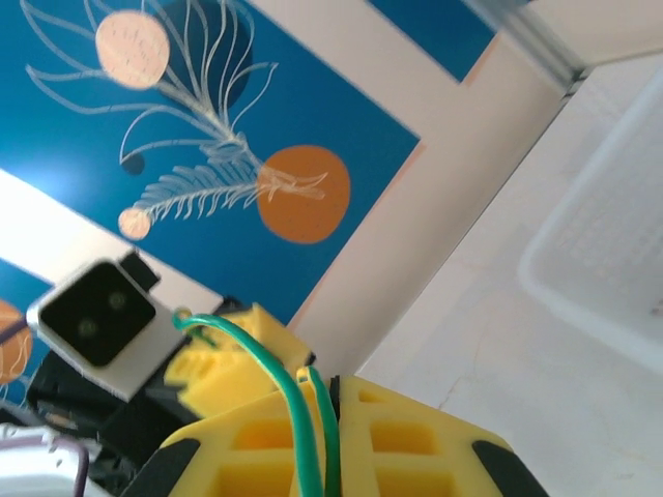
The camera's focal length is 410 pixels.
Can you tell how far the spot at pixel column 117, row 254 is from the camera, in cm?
Somewhere near 65.3 centimetres.
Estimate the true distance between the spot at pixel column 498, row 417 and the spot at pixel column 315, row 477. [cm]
Looks like 41.6 centimetres.
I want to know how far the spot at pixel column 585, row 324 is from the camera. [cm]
That's 26.7 centimetres.
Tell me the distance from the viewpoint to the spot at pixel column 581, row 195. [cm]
33.7 centimetres, roughly.
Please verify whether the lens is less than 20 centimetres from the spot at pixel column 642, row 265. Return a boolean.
false
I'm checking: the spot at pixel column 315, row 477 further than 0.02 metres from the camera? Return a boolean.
true
